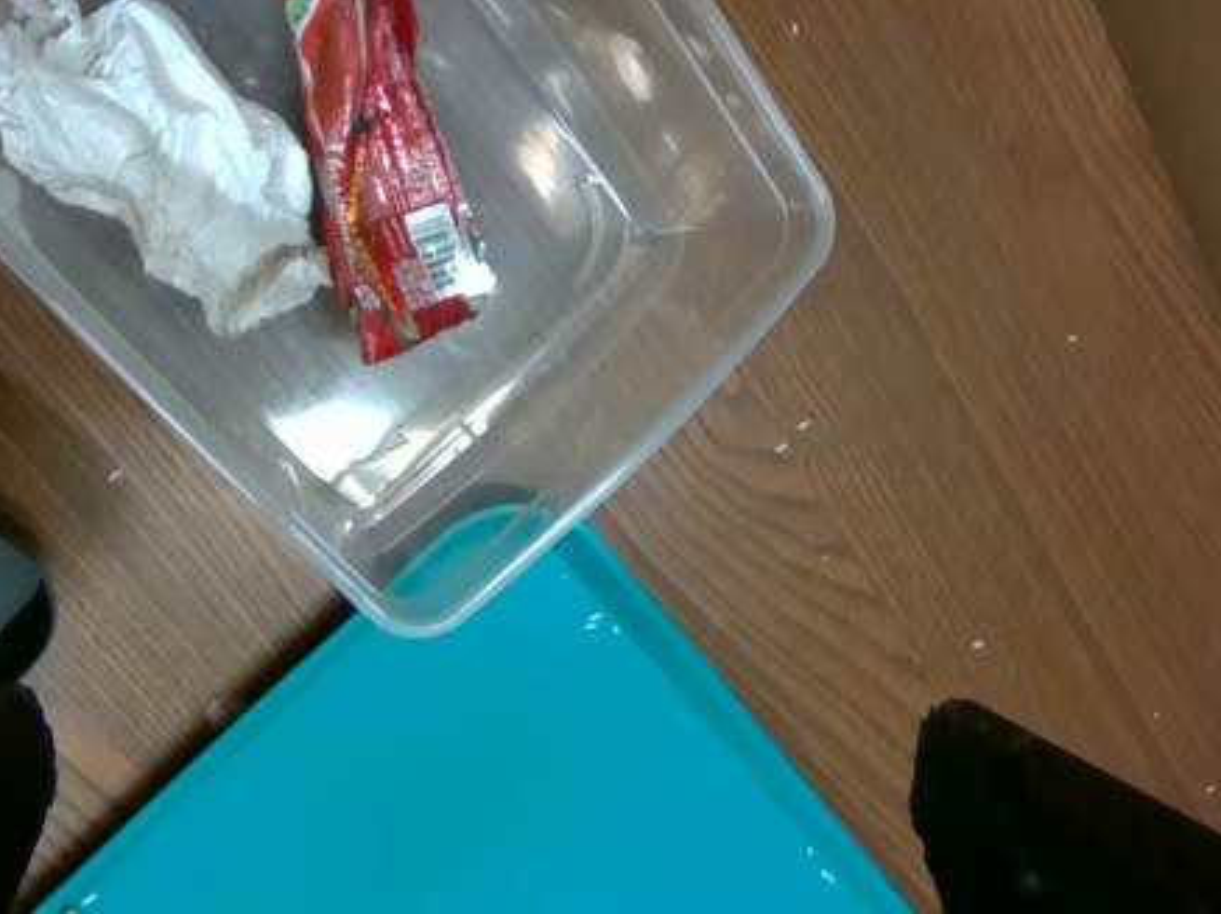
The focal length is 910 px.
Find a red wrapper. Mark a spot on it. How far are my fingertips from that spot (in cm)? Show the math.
Where the fingertips would meet: at (476, 734), depth ≈ 9.5 cm
Red wrapper: at (412, 275), depth ≈ 31.6 cm
Forward = object depth - fingertip depth = 31.6 - 9.5 = 22.1 cm
Right of the fingertips ≈ -2.5 cm
Down from the fingertips ≈ -8.1 cm
Total distance = √(forward² + right² + down²) = √(22.1² + (-2.5)² + (-8.1)²) = 23.7 cm
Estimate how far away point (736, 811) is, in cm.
42.0
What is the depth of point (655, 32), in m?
0.28
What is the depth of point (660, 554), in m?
0.39
